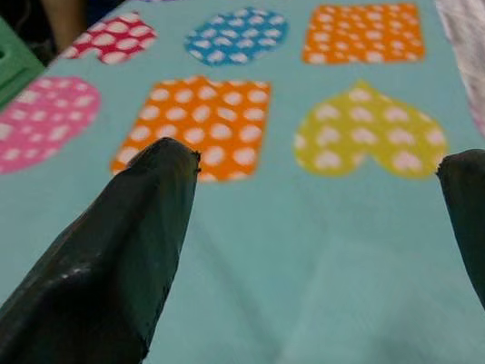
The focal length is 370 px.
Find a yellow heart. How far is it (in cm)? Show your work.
Pixel: (360, 122)
Edge pixels: (300, 127), (443, 130)
Size in the image = sqrt((443 - 300)^2 + (130 - 127)^2) = 143 px
Real size: about 12.2 cm
Distance = focal length * real size / size in the image = 370 * 12.2 / 143 = 31.6 cm
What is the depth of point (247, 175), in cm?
29.9
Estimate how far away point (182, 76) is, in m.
0.417
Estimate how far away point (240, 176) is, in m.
0.300
